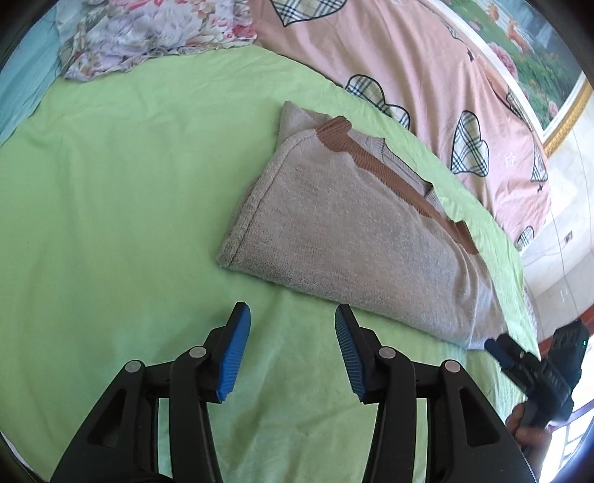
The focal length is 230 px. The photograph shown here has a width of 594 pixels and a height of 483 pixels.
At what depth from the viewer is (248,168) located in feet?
0.72

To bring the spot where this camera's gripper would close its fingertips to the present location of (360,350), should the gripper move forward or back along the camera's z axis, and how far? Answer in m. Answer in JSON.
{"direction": "back", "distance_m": 0.051}

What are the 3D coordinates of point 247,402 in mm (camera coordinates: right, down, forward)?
(-28, 91, 115)

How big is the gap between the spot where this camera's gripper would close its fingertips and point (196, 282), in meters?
0.07

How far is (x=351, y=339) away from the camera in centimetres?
8.9

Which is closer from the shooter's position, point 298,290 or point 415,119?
point 298,290

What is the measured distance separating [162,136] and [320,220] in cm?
18.7

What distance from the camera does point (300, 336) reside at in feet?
0.51

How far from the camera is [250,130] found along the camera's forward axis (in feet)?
0.84

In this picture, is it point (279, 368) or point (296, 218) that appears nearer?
point (279, 368)

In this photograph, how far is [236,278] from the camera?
0.516 feet

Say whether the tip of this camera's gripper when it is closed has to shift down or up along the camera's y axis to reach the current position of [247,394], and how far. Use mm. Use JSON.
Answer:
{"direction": "down", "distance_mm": 52}

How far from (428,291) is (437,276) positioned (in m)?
0.04

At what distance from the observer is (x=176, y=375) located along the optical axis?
0.06 m

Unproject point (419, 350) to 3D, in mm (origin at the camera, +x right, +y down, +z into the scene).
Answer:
(134, 105, 199)

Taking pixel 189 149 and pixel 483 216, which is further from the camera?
pixel 483 216

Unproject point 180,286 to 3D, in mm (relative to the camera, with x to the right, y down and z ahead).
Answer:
(-73, 23, 136)

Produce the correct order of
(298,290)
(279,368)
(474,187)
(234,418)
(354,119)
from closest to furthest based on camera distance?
1. (234,418)
2. (279,368)
3. (298,290)
4. (354,119)
5. (474,187)

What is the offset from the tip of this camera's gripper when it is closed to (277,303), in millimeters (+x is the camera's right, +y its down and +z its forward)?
(-11, 3, 30)

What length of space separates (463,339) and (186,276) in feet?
1.10

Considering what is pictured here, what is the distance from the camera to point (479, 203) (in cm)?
63.7

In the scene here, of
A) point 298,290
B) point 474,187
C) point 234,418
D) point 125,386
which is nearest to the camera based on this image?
point 125,386

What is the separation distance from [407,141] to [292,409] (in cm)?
65.9

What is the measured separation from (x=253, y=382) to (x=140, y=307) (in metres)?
0.08

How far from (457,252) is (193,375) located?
38.5cm

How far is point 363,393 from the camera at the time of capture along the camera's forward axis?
0.209 ft

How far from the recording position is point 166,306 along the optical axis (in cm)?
12.4
